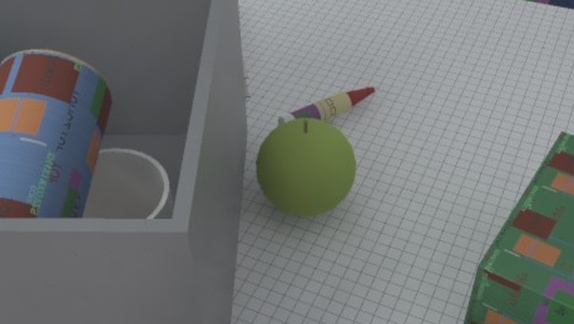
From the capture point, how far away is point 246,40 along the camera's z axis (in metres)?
0.697

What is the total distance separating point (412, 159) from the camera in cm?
57.1

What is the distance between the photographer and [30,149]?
35.8 cm

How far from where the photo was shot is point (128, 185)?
472 millimetres

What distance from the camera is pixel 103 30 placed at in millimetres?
526

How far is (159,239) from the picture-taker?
0.297 metres

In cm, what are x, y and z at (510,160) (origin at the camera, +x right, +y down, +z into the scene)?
(17.0, -0.1, 56.8)

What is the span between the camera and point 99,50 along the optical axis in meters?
0.538

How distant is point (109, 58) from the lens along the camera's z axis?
21.35 inches

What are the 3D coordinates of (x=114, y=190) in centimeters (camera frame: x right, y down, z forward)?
(-11.3, 1.9, 47.5)

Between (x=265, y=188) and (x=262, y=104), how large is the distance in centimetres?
13.7

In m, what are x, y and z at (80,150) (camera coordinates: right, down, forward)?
(-0.108, -0.006, 0.378)

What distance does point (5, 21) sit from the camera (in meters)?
0.521
